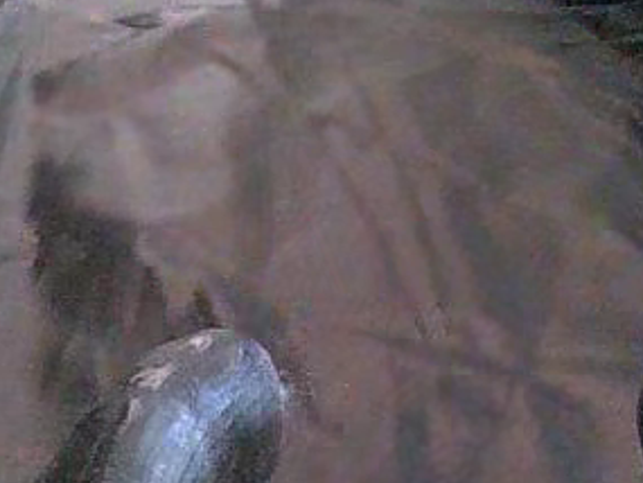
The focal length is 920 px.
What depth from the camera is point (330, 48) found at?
0.930 feet

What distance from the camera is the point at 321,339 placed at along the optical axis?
0.596 ft

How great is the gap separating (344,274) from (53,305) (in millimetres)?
60

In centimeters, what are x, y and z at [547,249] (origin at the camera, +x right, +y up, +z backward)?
(5.2, -0.2, -20.9)

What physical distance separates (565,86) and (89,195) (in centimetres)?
14.4

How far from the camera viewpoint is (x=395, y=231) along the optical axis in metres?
0.21

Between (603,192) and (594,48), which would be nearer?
(603,192)

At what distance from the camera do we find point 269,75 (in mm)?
265

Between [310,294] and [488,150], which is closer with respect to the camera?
[310,294]

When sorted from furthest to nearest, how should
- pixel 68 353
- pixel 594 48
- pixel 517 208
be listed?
pixel 594 48, pixel 517 208, pixel 68 353

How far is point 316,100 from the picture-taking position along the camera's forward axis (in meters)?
0.26

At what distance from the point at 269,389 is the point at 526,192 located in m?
0.14

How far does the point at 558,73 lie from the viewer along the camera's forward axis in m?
0.28

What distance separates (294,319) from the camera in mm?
185

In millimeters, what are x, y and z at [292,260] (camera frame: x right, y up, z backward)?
(-6, -5, -200)

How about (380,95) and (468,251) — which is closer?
(468,251)

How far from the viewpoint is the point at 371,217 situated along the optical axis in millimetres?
215

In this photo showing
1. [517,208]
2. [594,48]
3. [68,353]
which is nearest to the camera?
[68,353]

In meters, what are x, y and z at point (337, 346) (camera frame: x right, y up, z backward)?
(0.004, -0.021, -0.180)

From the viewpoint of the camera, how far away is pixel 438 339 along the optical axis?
7.25 inches

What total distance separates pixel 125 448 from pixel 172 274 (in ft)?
0.40

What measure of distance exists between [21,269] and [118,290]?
0.02 m

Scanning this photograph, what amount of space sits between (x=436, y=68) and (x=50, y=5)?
115mm
